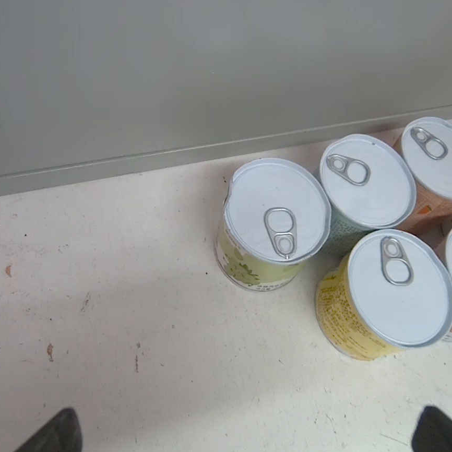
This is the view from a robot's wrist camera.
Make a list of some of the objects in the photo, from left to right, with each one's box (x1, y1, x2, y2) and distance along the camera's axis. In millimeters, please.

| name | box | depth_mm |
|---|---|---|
| tin can | [216, 158, 330, 291] | 234 |
| tin can | [319, 134, 416, 256] | 256 |

